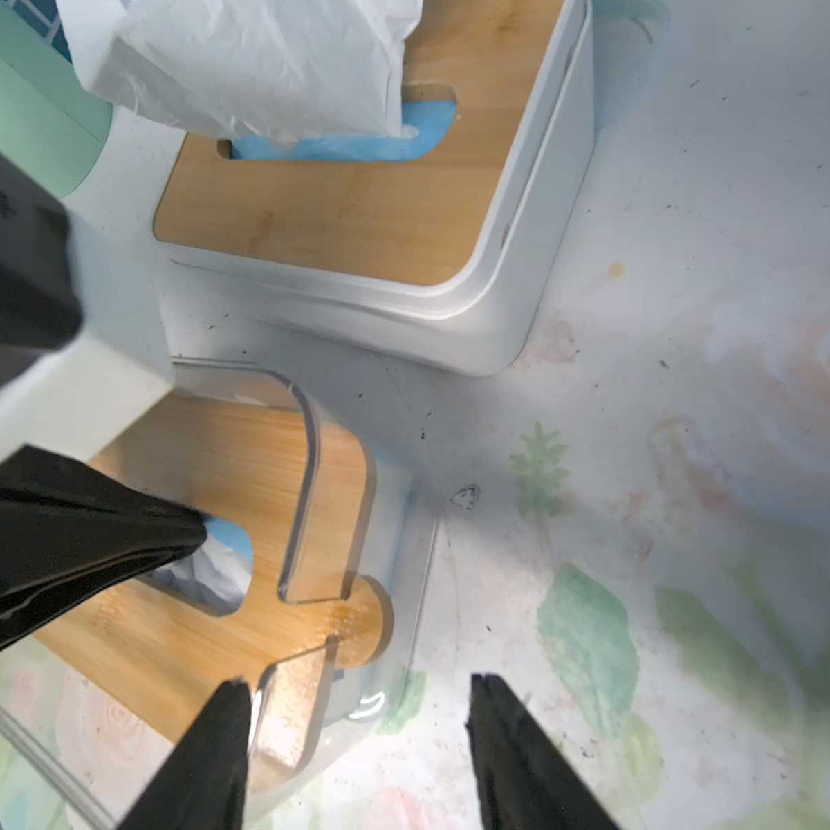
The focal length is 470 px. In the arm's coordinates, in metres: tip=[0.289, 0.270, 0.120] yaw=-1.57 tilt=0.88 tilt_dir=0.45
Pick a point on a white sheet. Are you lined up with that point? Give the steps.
White sheet: pixel (252, 64)
Where the gripper would land, going straight down: (475, 643)
Offset right in the picture: about -0.035 m
Offset up in the picture: about 0.175 m
Picture right, in the arm's axes = (cos(yaw), sin(yaw)) = (cos(-1.57), sin(-1.57)) = (0.001, -1.000)
Picture up, in the arm's axes = (-sin(yaw), cos(yaw)) = (1.000, 0.001)
Move = offset right * picture right + offset up * picture up = -0.035 * (0.001, -1.000) + 0.175 * (1.000, 0.001) = (0.175, 0.035) m
New position = tip + move = (0.289, 0.270) + (0.175, 0.035) = (0.464, 0.305) m
Distance to move = sqrt(0.175^2 + 0.035^2) = 0.178 m
Lined up (within 0.02 m)? 0.178 >= 0.02, so no
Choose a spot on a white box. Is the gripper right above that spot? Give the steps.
White box: pixel (504, 301)
Where the gripper would land, going straight down: (475, 643)
Offset right in the picture: about 0.029 m
Offset up in the picture: about 0.111 m
Picture right, in the arm's axes = (cos(yaw), sin(yaw)) = (cos(-1.57), sin(-1.57)) = (0.001, -1.000)
Picture up, in the arm's axes = (-sin(yaw), cos(yaw)) = (1.000, 0.001)
Move = offset right * picture right + offset up * picture up = 0.029 * (0.001, -1.000) + 0.111 * (1.000, 0.001) = (0.111, -0.029) m
New position = tip + move = (0.289, 0.270) + (0.111, -0.029) = (0.400, 0.241) m
Distance to move = sqrt(0.111^2 + (-0.029)^2) = 0.115 m
Lined up (within 0.02 m)? 0.115 >= 0.02, so no
